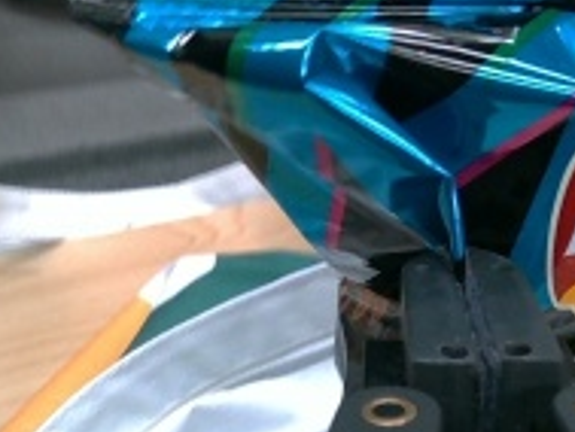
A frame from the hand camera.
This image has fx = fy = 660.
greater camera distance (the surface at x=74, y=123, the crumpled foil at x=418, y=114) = The surface at x=74, y=123.
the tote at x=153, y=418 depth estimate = 19.9 cm.
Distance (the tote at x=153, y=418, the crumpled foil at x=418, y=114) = 14.3 cm.
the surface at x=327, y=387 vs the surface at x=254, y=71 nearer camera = The surface at x=254, y=71.
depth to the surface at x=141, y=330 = 23.1 cm.
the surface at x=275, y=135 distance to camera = 9.6 cm.
